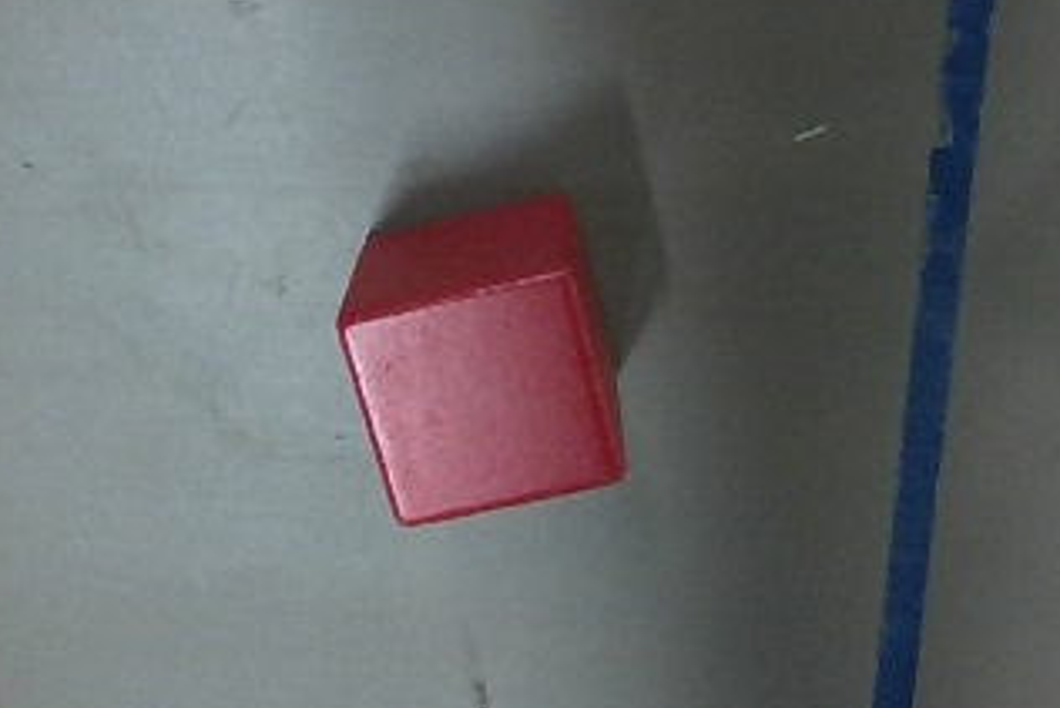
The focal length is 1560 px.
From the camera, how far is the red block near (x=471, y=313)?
About 30.6 cm.
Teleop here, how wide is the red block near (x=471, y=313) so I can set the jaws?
About 5.1 cm.
